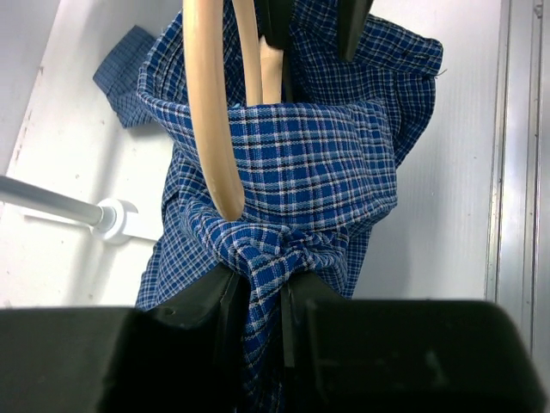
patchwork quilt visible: No.
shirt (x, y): (326, 172)
